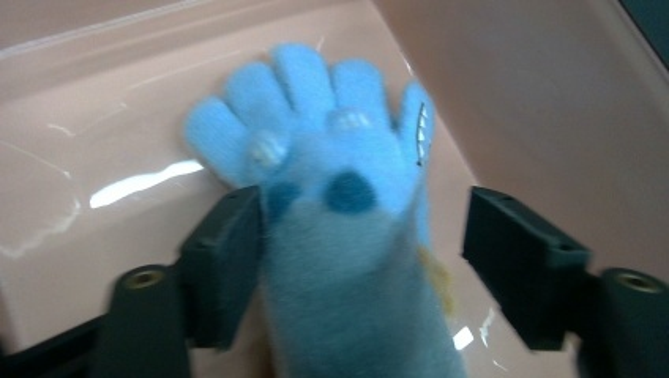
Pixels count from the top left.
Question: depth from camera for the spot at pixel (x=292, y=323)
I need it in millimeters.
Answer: 86 mm

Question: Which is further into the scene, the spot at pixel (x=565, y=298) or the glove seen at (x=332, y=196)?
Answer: The glove seen at (x=332, y=196)

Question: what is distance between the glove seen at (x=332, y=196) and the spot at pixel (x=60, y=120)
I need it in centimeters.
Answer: 11.0 cm

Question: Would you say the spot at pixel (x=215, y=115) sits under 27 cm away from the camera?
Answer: Yes

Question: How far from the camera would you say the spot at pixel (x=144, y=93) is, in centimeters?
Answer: 13.7 cm

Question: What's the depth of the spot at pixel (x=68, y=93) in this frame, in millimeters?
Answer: 132 mm

